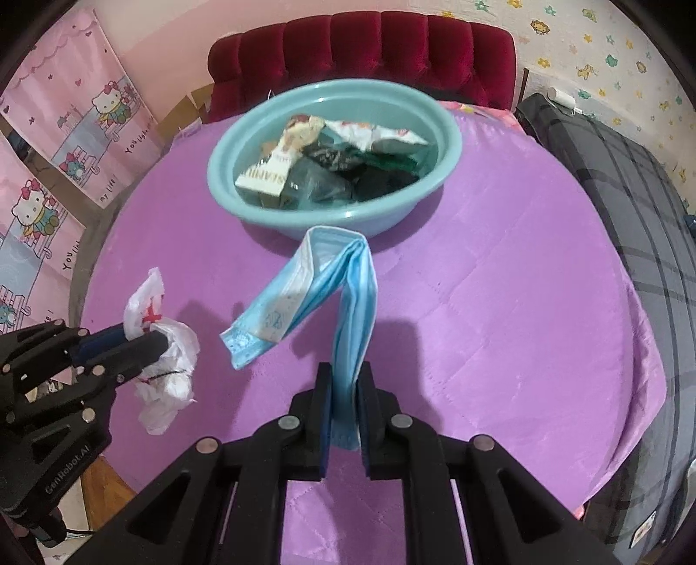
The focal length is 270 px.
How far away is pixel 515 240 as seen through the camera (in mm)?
250

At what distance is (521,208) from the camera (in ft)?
0.863

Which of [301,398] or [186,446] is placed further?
[186,446]

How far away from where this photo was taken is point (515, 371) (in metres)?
0.204

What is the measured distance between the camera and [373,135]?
24.4 centimetres

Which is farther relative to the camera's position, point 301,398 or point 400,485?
point 400,485

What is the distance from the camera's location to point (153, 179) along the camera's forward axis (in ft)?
1.236

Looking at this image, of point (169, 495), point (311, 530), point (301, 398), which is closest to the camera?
point (169, 495)

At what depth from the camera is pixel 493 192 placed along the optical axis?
0.909 ft

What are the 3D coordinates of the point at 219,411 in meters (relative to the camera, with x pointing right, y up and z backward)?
(-0.124, -0.111, -0.232)

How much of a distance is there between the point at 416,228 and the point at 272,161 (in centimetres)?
16.7

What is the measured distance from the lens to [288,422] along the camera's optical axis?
0.078 meters

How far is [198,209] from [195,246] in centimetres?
6.8

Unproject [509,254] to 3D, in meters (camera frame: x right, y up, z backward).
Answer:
(0.179, 0.050, -0.246)

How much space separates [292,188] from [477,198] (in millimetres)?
216

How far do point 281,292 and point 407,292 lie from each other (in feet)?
0.531

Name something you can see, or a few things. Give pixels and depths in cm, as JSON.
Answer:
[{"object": "light blue face mask pack", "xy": [304, 287], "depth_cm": 11.0}, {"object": "purple tabletop", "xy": [501, 305], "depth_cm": 22.9}]

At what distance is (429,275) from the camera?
0.828 feet
